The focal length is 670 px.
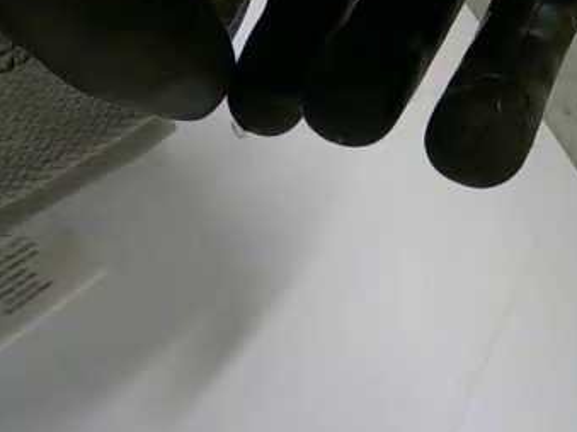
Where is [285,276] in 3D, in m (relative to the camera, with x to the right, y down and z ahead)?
(-0.001, 0.021, 0.232)

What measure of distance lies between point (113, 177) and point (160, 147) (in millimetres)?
24

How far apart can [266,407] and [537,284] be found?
0.791 feet

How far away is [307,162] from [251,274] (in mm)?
68

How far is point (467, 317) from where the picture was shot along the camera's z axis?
314 mm

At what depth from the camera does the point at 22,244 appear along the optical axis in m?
0.165

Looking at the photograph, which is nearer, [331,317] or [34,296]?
[34,296]

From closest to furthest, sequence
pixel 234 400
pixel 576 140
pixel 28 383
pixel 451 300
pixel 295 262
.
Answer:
pixel 28 383
pixel 234 400
pixel 295 262
pixel 451 300
pixel 576 140

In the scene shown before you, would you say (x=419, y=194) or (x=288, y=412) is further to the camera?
(x=419, y=194)

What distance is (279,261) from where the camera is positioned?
233 millimetres

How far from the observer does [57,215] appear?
0.176 metres

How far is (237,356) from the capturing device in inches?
7.94

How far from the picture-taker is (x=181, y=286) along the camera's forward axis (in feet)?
0.647

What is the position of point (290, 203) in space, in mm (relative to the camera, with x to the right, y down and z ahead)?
(0, -5, 251)

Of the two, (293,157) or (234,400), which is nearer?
(234,400)

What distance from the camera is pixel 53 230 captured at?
6.81 inches

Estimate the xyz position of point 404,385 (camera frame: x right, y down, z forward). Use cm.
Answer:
(4.3, 6.3, 25.6)

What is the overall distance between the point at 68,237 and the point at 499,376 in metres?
0.218

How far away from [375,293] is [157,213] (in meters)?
0.103

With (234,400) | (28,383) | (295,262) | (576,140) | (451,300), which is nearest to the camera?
(28,383)

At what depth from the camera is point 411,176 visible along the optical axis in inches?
13.03

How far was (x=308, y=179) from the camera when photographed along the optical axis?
26.6cm

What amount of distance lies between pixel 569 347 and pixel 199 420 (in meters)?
0.276
